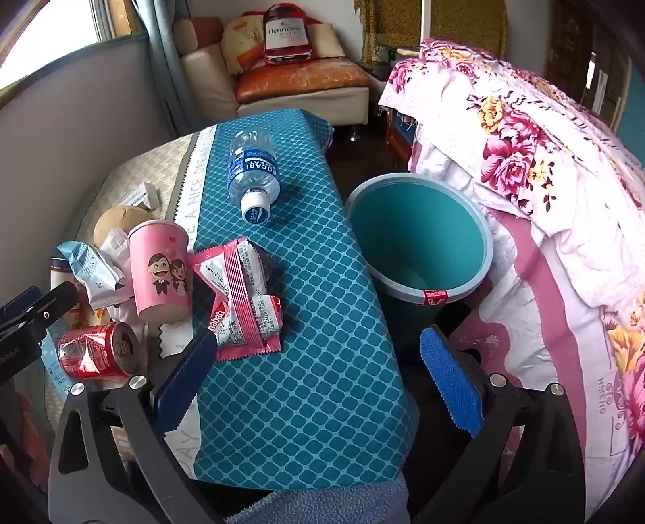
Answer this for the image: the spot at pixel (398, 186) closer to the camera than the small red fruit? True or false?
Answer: Not in frame.
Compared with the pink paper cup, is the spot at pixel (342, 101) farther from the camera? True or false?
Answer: True.
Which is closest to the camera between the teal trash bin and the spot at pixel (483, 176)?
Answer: spot at pixel (483, 176)
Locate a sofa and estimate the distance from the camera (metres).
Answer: (302, 88), 0.92 m
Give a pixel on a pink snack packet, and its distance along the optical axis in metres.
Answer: (241, 298), 0.19 m
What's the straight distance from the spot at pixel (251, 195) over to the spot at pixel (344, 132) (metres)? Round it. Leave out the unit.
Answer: 1.24
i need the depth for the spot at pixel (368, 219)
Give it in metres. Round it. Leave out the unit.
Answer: 0.42
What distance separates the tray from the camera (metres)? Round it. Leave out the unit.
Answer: No tray in view.
